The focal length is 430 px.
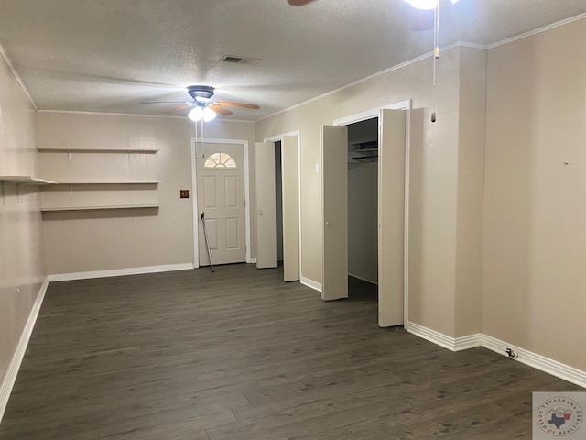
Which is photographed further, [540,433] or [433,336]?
[433,336]

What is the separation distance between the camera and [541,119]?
3.09 m

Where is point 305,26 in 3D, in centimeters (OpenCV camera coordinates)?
(8, -132, 294)

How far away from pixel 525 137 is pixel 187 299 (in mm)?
3974

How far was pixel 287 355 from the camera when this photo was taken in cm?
351

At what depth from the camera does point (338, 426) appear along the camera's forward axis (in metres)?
2.48

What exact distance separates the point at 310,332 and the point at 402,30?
104 inches

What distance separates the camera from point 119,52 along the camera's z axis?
3451mm

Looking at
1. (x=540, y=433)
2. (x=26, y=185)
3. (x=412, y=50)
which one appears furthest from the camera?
(x=26, y=185)

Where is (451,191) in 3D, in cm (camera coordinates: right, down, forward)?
(129, -23, 351)

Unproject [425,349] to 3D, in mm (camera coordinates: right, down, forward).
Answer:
(1097, 1074, 3574)

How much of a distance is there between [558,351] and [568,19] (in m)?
2.26

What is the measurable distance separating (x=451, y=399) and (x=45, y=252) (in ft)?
19.0

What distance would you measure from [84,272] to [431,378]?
210 inches

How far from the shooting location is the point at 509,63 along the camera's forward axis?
3303 millimetres

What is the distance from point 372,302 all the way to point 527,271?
6.66 feet

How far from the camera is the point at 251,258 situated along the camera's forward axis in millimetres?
7582

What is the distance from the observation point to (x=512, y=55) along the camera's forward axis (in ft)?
10.8

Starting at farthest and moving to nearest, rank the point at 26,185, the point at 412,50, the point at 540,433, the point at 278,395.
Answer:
1. the point at 26,185
2. the point at 412,50
3. the point at 278,395
4. the point at 540,433

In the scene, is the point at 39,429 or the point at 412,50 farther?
the point at 412,50

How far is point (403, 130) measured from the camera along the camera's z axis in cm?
395

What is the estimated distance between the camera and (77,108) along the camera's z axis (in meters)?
6.00

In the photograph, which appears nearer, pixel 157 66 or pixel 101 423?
pixel 101 423
